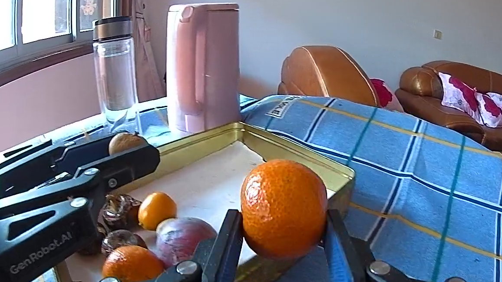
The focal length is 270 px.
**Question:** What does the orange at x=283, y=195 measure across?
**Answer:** Around 3.5 cm across.

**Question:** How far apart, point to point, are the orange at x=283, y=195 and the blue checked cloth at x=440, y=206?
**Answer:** Roughly 27.2 cm in a straight line.

